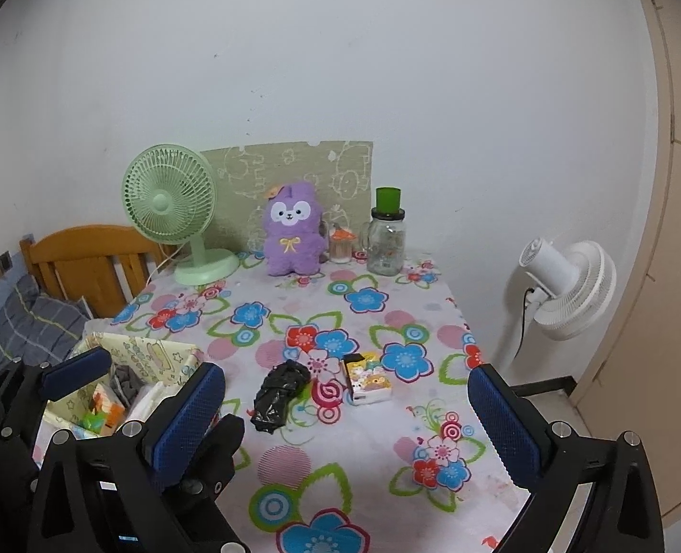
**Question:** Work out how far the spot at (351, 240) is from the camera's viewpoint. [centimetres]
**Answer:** roughly 65.2 cm

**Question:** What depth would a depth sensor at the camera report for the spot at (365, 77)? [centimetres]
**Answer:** roughly 56.7 cm

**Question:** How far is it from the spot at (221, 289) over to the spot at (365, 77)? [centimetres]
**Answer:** roughly 58.1 cm

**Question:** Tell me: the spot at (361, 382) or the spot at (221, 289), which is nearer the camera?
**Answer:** the spot at (361, 382)

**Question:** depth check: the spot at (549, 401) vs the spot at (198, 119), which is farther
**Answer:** the spot at (549, 401)

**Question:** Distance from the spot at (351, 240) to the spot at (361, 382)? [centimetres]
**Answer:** roughly 37.0 cm

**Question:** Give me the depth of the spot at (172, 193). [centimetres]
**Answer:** roughly 48.1 cm

